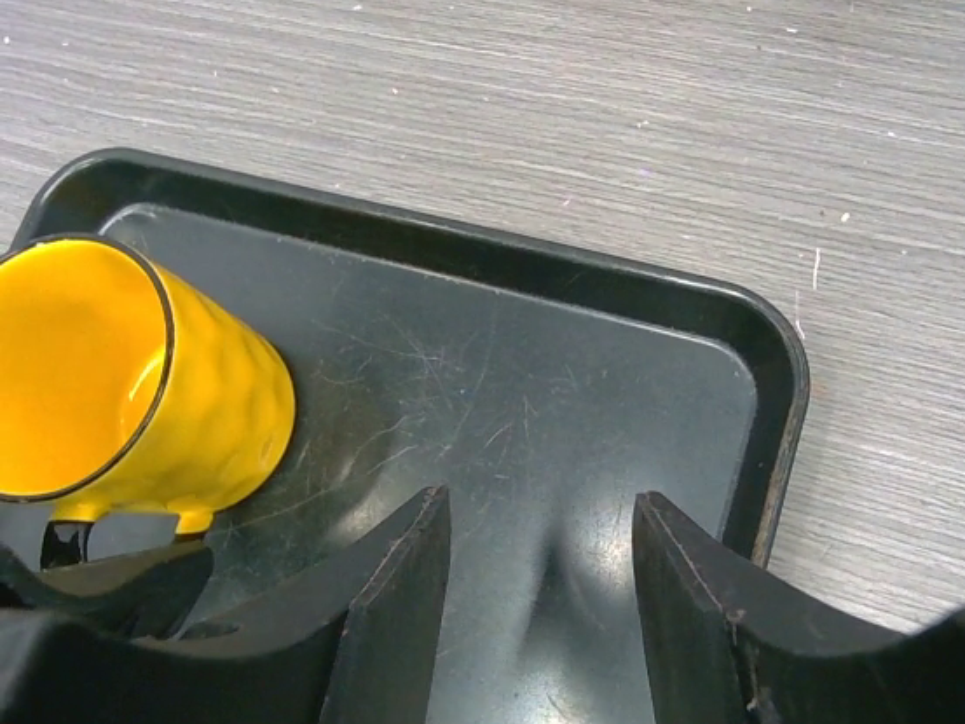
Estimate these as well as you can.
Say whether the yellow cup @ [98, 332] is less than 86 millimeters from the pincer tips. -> nope
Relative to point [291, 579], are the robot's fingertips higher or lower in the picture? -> higher
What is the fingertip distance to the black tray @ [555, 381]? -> ~0.130 meters
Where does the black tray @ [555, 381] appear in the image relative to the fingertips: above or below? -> above
